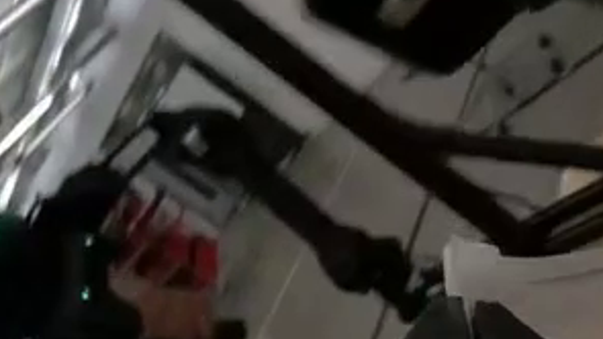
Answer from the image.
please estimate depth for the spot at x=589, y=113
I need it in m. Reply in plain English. The z-distance from the camera to the spot at x=589, y=113 is 2.46 m.
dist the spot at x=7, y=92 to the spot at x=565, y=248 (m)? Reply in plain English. Measured point to point, the spot at x=7, y=92 and the spot at x=565, y=248 are 4.96 m apart.
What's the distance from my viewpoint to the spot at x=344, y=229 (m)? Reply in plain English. The depth of the spot at x=344, y=229 is 0.94 m.
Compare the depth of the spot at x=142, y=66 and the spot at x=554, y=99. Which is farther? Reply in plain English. Checking the spot at x=142, y=66 against the spot at x=554, y=99, the farther from the camera turns out to be the spot at x=142, y=66.
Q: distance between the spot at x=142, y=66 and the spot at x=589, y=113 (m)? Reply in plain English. Taking depth into account, the spot at x=142, y=66 and the spot at x=589, y=113 are 3.70 m apart.
